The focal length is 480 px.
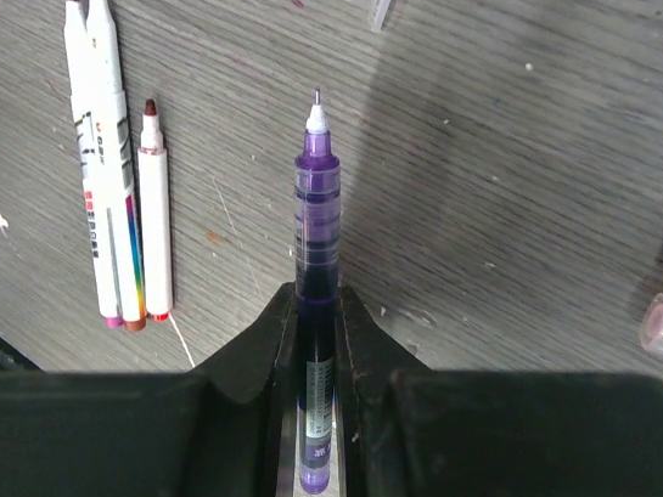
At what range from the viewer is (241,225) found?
15.7 centimetres

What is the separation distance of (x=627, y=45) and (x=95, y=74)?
144 millimetres

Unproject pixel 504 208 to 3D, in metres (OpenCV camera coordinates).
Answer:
(0.042, -0.010, 0.116)

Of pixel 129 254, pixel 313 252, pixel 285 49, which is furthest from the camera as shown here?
pixel 129 254

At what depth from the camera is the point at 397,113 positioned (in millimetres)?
118

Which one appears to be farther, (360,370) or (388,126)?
(388,126)

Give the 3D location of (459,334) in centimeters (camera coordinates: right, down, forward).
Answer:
(3.7, 2.5, 13.8)

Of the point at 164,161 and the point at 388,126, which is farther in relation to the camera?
the point at 164,161

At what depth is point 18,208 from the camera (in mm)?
216

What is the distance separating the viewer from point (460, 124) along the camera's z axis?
0.112 metres

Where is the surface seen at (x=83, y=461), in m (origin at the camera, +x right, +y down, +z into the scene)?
(-0.016, 0.014, 0.031)

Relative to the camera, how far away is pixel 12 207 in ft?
0.714

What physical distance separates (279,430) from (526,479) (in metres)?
0.052

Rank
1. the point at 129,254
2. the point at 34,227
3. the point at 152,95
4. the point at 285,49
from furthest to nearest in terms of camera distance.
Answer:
the point at 34,227 > the point at 129,254 > the point at 152,95 > the point at 285,49

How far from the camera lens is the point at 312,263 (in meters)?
0.104

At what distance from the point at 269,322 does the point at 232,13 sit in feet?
0.270

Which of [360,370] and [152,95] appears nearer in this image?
[360,370]

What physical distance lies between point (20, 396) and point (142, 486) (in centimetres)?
1.1

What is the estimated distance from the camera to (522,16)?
0.318ft

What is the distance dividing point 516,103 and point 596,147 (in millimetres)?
19

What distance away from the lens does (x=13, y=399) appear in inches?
1.30

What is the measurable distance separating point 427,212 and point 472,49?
41 millimetres

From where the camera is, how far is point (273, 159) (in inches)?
5.52
